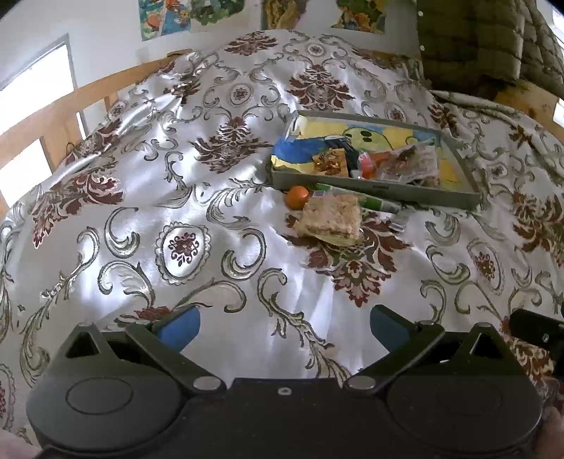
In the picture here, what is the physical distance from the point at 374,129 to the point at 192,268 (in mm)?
487

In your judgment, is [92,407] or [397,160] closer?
[92,407]

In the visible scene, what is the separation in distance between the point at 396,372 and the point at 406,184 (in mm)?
353

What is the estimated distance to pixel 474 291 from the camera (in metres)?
0.251

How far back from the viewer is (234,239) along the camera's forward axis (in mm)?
288

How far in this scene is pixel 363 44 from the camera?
86.4 cm

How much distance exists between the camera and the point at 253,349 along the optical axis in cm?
20.5

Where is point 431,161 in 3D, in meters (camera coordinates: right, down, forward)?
(0.236, -0.134, 0.367)

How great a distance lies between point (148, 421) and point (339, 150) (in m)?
0.481

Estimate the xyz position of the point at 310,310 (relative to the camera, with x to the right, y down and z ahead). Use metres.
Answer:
(0.023, 0.062, 0.241)

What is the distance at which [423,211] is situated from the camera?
0.360 m

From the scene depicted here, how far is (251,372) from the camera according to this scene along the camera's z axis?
193mm

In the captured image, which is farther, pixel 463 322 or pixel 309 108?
pixel 309 108

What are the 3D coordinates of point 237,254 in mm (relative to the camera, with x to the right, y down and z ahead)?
(-51, 11, 276)

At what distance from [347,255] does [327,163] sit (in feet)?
0.662

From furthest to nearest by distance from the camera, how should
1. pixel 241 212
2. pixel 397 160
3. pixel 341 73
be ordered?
pixel 341 73
pixel 397 160
pixel 241 212

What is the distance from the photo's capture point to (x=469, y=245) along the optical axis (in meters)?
0.295

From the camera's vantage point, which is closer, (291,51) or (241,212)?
(241,212)

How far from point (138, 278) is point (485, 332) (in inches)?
11.11

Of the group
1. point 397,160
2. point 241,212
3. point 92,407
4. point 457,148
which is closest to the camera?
point 92,407

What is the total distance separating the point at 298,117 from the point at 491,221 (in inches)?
17.28

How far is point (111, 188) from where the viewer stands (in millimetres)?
296

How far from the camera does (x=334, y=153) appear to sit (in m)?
0.447
